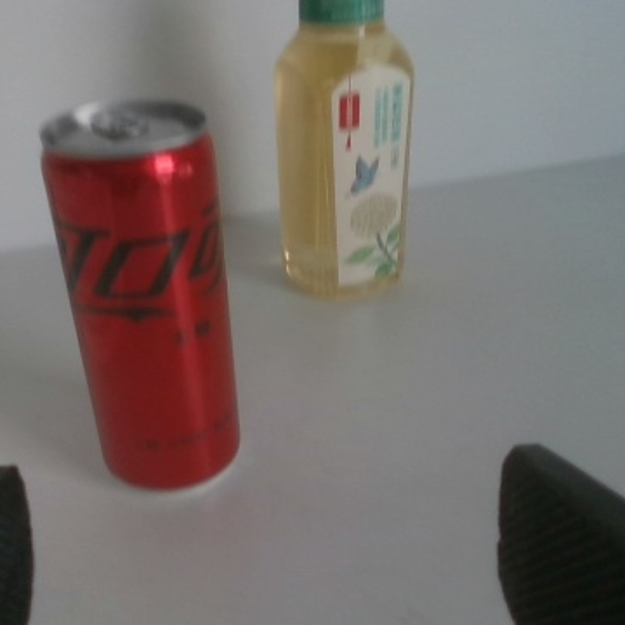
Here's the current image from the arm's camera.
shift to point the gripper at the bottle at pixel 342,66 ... Right by 0.04 m, up by 0.05 m
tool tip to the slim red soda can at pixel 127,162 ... 0.13 m
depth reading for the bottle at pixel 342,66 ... 0.37 m
